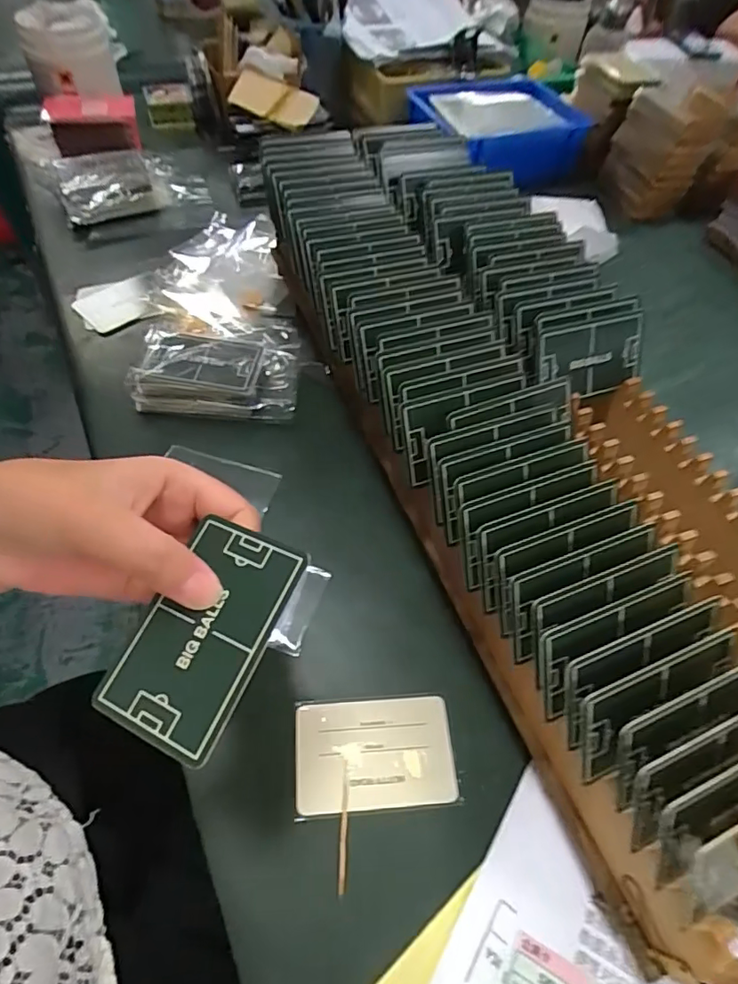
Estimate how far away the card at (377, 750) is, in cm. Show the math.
Endpoints: (295, 759), (454, 760)
Actual size: about 8.8 cm
Size in pixels = sqrt((454 - 295)^2 + (760 - 759)^2) = 159 px
Focal length: about 530 px
Depth = focal length * actual size / size in pixels = 530 * 8.8 / 159 = 29.3 cm
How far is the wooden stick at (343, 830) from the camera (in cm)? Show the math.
Endpoints: (345, 762), (341, 897)
Actual size: about 6.9 cm
Size in pixels = sqrt((345 - 341)^2 + (897 - 762)^2) = 135 px
Depth = focal length * actual size / size in pixels = 530 * 6.9 / 135 = 27.1 cm
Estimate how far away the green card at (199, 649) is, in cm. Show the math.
Endpoints: (264, 537), (141, 740)
Actual size: about 9.2 cm
Size in pixels = sqrt((264 - 141)^2 + (740 - 537)^2) = 237 px
Depth = focal length * actual size / size in pixels = 530 * 9.2 / 237 = 20.6 cm
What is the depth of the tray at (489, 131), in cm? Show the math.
Endpoints: (412, 88), (572, 172)
Actual size: about 23.9 cm
Size in pixels = sqrt((572 - 412)^2 + (172 - 88)^2) = 181 px
Depth = focal length * actual size / size in pixels = 530 * 23.9 / 181 = 70.0 cm
